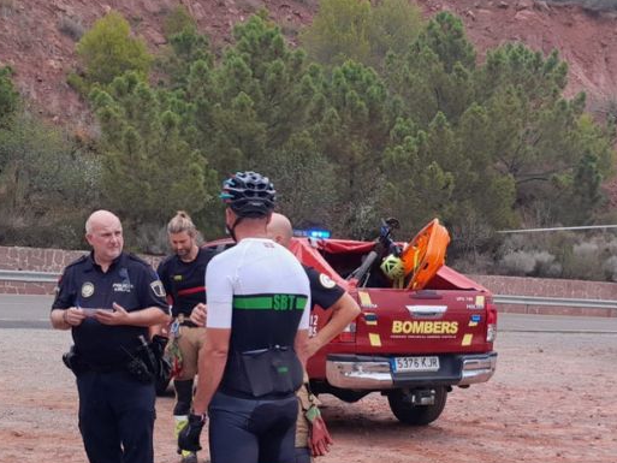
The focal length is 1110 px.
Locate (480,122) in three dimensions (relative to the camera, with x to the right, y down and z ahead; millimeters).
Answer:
(5345, -3389, 34459)

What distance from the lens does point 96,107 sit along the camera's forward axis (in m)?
33.0

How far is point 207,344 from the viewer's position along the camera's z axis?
4331 millimetres

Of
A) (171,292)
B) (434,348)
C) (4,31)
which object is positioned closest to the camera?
(171,292)

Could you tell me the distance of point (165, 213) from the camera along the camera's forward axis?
30.4 meters

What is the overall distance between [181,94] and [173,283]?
78.2 ft

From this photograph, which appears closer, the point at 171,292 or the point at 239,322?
the point at 239,322

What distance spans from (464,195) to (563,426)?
78.6 ft

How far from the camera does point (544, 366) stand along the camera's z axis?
17.9 metres

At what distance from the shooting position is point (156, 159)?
2993 cm

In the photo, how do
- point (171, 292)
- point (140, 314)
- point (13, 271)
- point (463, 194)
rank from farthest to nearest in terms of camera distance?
point (463, 194) > point (13, 271) > point (171, 292) > point (140, 314)

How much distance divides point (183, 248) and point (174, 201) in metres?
21.7

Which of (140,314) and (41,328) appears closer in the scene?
(140,314)

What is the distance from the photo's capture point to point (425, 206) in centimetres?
3306

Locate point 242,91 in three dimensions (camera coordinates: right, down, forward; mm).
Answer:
(-1792, -3839, 31585)

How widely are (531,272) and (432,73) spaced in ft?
24.1

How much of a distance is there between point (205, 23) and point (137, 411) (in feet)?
165

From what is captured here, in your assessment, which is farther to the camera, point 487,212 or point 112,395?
point 487,212

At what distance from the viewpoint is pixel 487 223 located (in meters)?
35.1

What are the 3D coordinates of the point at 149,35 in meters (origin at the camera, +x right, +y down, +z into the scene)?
(-7.22, -8.96, 53.12)

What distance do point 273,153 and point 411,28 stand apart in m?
22.6

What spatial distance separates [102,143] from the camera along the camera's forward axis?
31.2 m

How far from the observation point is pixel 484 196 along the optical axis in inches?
1374
